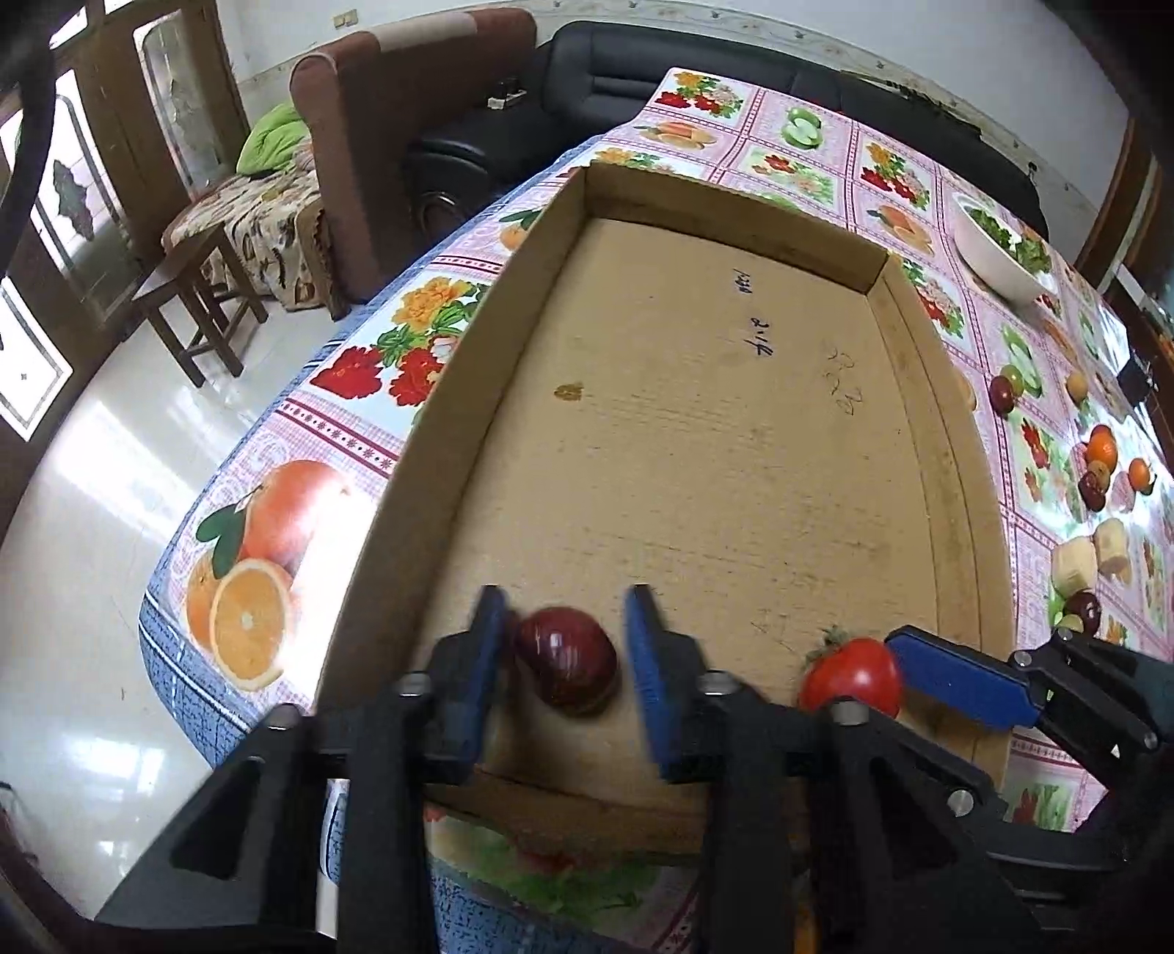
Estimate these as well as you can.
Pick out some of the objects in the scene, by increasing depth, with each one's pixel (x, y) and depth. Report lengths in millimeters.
1. dark red round fruit: [572, 661], 100 mm
2. small orange fruit: [252, 614], 129 mm
3. small orange fruit: [202, 585], 132 mm
4. small orange fruit: [283, 514], 149 mm
5. brown cardboard box: [746, 410], 173 mm

